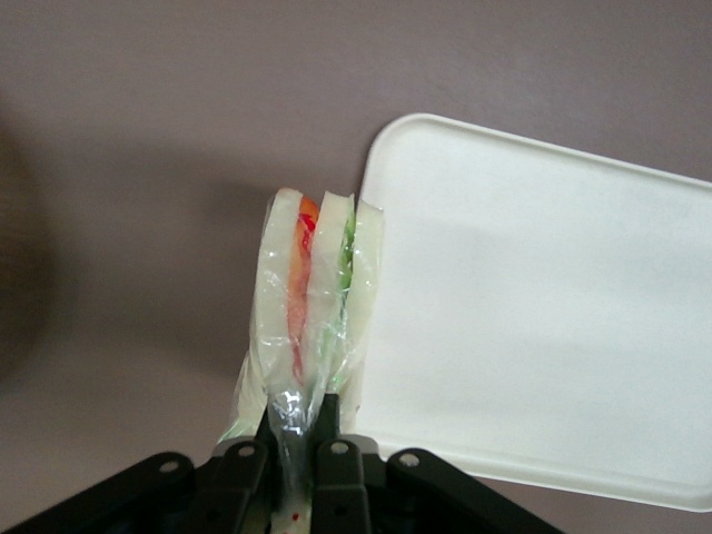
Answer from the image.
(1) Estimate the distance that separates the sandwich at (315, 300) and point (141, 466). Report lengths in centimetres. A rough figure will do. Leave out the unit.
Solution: 6
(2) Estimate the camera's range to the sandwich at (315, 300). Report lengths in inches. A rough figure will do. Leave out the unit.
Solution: 5
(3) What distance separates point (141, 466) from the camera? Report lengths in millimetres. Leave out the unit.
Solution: 107
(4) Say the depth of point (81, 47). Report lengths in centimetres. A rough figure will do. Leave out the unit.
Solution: 27
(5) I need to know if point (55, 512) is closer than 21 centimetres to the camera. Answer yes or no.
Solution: yes
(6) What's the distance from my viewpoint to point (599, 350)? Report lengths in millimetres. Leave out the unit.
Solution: 341
